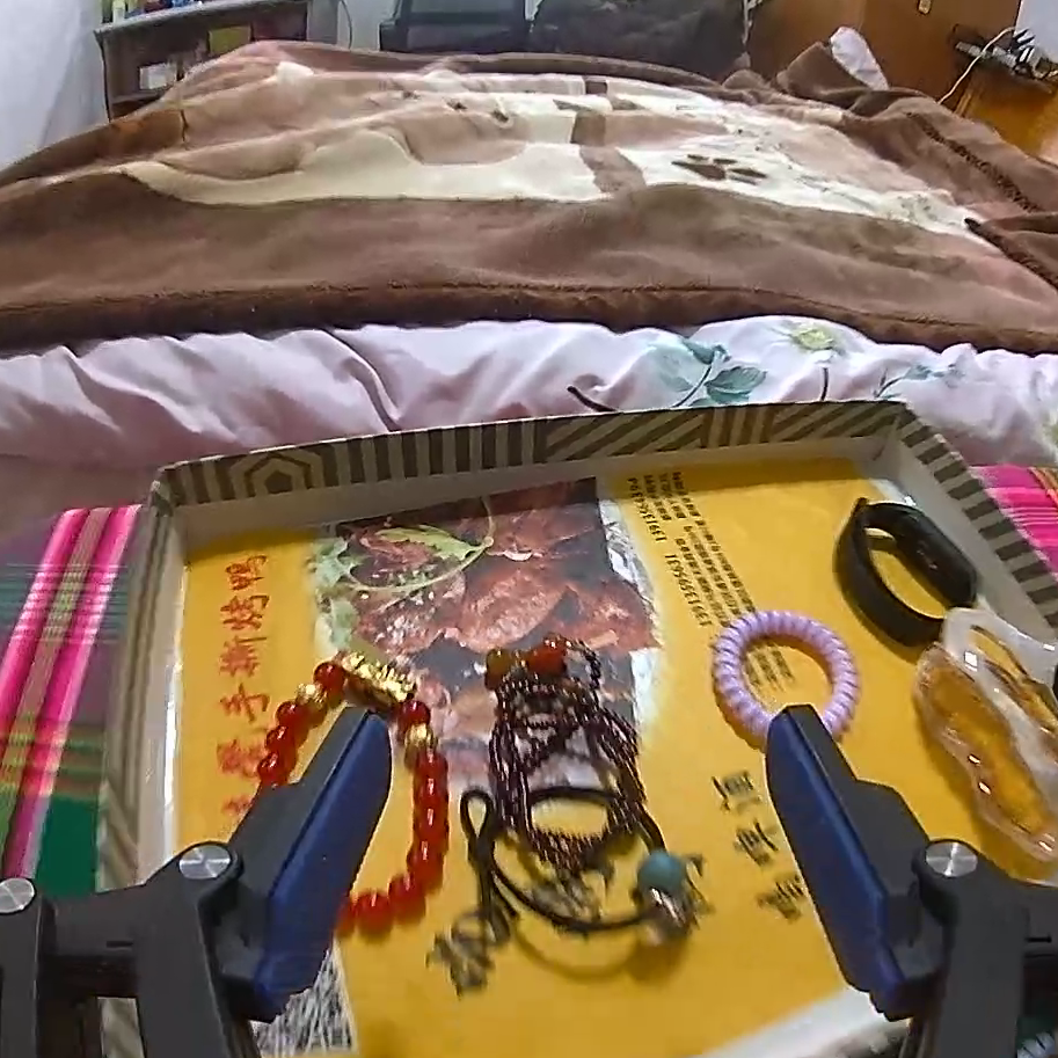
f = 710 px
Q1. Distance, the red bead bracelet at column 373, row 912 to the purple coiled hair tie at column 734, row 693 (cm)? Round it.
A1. 13 centimeters.

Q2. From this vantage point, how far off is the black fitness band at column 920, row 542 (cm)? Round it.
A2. 27 centimeters.

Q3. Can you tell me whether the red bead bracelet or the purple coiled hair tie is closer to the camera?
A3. The red bead bracelet.

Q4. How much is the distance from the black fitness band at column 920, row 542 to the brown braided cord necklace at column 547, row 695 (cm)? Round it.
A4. 17 centimeters.

